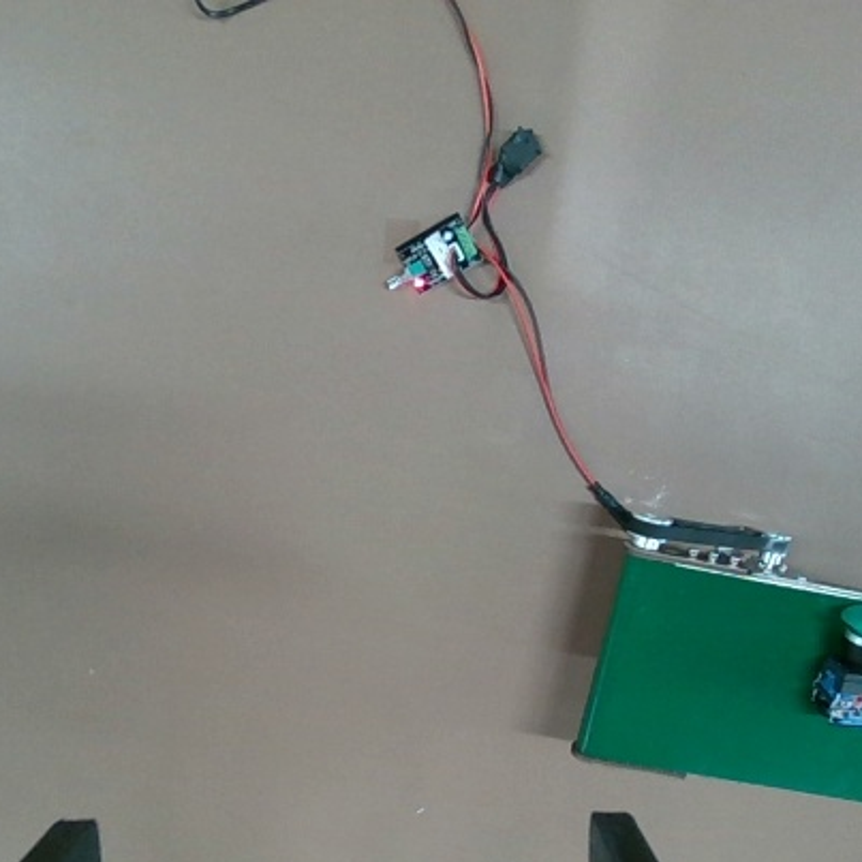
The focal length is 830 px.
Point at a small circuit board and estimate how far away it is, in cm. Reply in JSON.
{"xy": [445, 247], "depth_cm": 55.9}
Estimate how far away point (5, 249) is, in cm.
57.2
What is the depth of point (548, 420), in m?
0.600
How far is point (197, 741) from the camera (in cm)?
65.8
